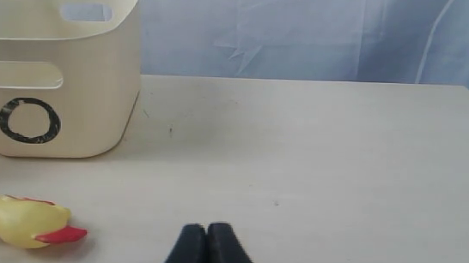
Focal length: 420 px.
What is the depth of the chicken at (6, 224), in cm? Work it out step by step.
True span: about 3.7 cm
Endpoints: (4, 240), (12, 197)
Apparent span = sqrt((12 - 4)^2 + (240 - 197)^2) = 44 px
Distance from the camera = focal length * true span / apparent span = 420 * 3.7 / 44 = 35.3 cm
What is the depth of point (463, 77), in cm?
81.5
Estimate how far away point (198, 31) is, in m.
0.773
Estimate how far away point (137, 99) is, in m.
0.617
